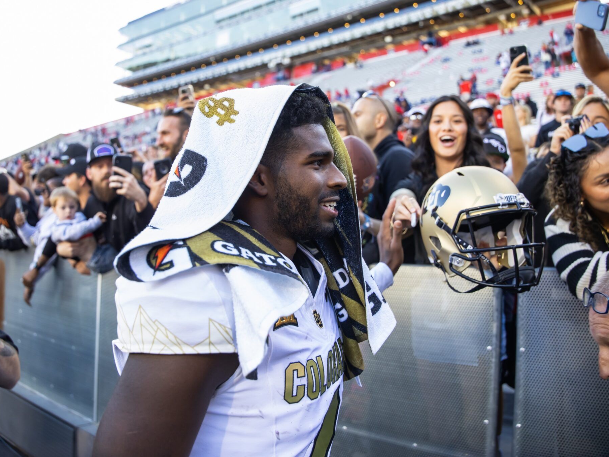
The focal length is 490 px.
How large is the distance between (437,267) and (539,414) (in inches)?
30.4

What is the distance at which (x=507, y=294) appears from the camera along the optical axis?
2.86 m

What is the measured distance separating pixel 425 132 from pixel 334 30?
130ft

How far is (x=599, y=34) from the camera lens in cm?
1836

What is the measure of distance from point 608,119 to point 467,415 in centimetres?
253

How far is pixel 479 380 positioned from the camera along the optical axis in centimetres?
230

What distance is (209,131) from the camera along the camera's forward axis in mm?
1269

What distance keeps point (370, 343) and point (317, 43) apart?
3967cm

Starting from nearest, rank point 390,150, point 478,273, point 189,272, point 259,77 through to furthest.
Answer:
1. point 189,272
2. point 478,273
3. point 390,150
4. point 259,77

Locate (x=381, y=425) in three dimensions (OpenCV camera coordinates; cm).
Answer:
(40, 103, 257)

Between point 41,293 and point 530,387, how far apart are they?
424cm

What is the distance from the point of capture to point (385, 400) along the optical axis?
2565 millimetres

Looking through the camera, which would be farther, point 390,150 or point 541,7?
point 541,7

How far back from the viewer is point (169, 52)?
53.7 meters

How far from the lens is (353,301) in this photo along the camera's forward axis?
5.24ft

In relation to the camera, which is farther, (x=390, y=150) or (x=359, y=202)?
(x=390, y=150)

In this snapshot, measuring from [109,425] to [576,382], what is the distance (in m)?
1.94

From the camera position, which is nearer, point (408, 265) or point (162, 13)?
point (408, 265)

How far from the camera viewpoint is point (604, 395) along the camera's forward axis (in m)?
2.08

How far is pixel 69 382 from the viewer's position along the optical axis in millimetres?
4199

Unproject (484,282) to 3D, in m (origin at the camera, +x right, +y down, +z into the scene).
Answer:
(0.67, 0.20, 1.83)

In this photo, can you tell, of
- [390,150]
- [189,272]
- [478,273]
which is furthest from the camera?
[390,150]

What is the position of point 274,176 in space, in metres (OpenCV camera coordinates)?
(-0.08, -0.14, 1.35)
